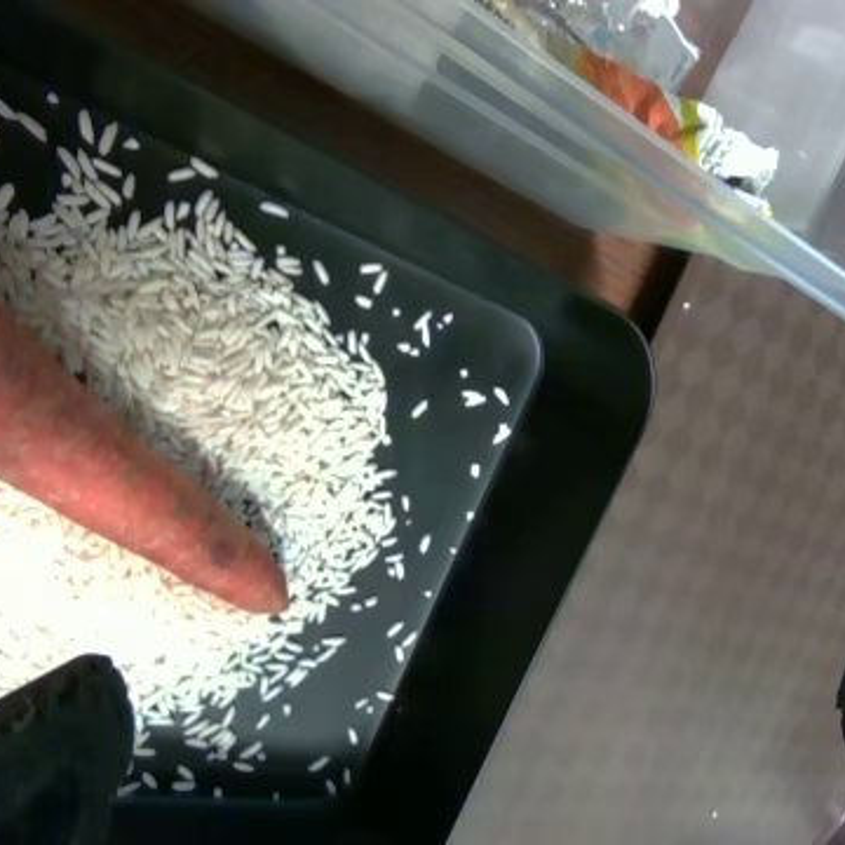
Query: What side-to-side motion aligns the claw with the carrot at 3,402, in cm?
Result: 8.9cm to the left
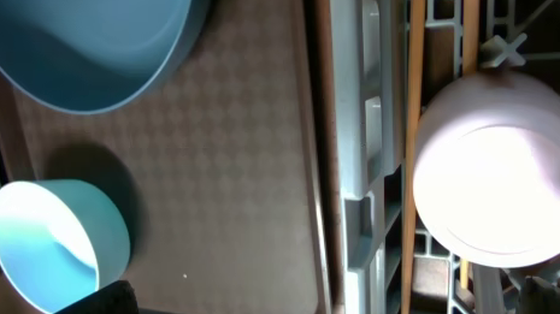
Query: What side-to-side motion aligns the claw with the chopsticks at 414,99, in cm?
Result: 5.0cm to the right
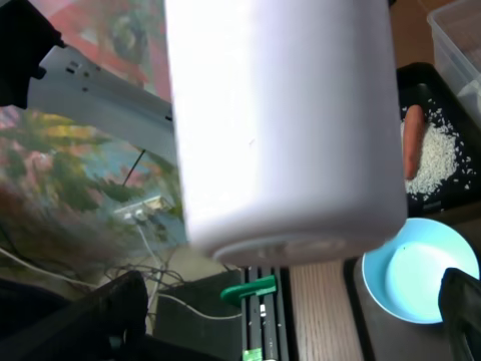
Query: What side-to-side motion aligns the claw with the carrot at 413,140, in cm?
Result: 18.8cm to the right
